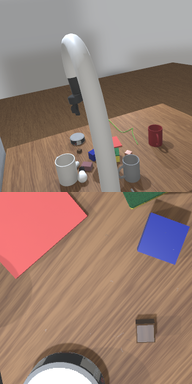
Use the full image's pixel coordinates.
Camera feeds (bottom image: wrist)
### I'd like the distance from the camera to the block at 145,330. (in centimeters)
approximately 34 cm

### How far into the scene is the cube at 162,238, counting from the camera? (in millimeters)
approximately 302 mm

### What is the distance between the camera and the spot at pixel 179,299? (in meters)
approximately 0.35 m

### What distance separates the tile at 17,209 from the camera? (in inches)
approximately 13 in

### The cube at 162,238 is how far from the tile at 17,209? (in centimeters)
approximately 15 cm

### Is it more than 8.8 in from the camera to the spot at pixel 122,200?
yes

